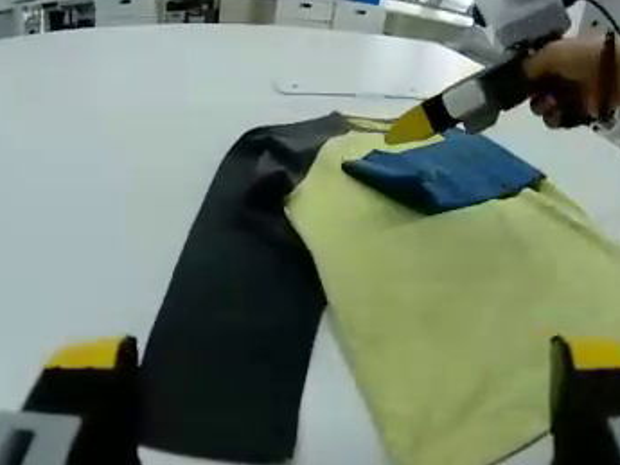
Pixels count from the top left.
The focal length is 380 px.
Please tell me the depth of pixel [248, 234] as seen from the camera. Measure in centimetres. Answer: Roughly 29.0 centimetres.
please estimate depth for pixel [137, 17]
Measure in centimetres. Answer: Roughly 189.1 centimetres.
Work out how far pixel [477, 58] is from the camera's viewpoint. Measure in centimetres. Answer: Roughly 254.9 centimetres.
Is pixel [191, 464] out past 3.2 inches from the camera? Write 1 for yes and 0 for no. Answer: 1
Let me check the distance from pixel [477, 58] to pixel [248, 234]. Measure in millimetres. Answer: Roughly 2966 millimetres.
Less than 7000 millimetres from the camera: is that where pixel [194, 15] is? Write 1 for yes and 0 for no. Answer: 1
